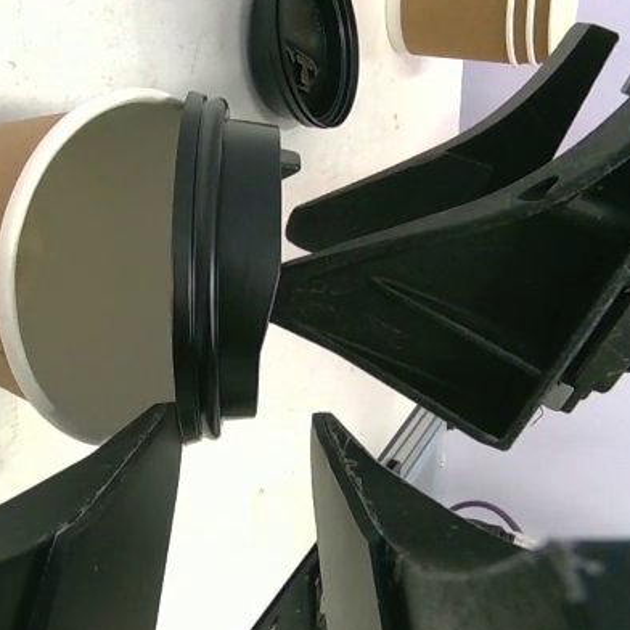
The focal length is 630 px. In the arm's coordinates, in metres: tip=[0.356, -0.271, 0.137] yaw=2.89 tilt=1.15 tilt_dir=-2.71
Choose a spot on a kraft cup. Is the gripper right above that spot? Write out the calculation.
Kraft cup: pixel (8, 245)
Spot straight below the gripper: (240, 421)
Gap right in the image ≈ -0.038 m
Gap up in the image ≈ 0.044 m
Image right, in the arm's axes = (cos(yaw), sin(yaw)) = (cos(2.89), sin(2.89)) = (-0.969, 0.249)
Image up, in the arm's axes = (-sin(yaw), cos(yaw)) = (-0.249, -0.969)
Move = gap right × image right + gap up × image up = -0.038 × (-0.969, 0.249) + 0.044 × (-0.249, -0.969) = (0.026, -0.052) m
Target = tip + move = (0.356, -0.271) + (0.026, -0.052) = (0.382, -0.323) m
Distance to move = √(0.026² + (-0.052)²) = 0.058 m
Lined up (within 0.02 m)? 0.058 ≥ 0.02, so no
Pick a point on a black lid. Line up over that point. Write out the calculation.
Black lid: pixel (230, 161)
Spot straight below the gripper: (240, 421)
Gap right in the image ≈ 0.000 m
Gap up in the image ≈ 0.059 m
Image right, in the arm's axes = (cos(yaw), sin(yaw)) = (cos(2.89), sin(2.89)) = (-0.969, 0.249)
Image up, in the arm's axes = (-sin(yaw), cos(yaw)) = (-0.249, -0.969)
Move = gap right × image right + gap up × image up = 0.000 × (-0.969, 0.249) + 0.059 × (-0.249, -0.969) = (-0.015, -0.057) m
Target = tip + move = (0.356, -0.271) + (-0.015, -0.057) = (0.341, -0.328) m
Distance to move = √((-0.015)² + (-0.057)²) = 0.059 m
Lined up to begin with (within 0.02 m)? 0.059 ≥ 0.02, so no
